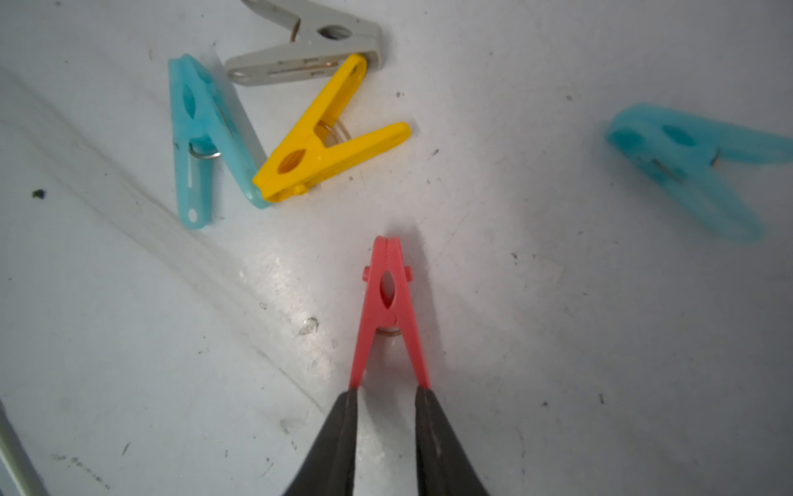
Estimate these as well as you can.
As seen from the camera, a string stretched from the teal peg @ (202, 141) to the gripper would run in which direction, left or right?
right
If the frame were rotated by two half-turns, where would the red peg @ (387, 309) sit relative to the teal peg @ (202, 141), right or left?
right
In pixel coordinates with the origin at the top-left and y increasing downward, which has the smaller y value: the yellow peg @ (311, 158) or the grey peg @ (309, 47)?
the grey peg
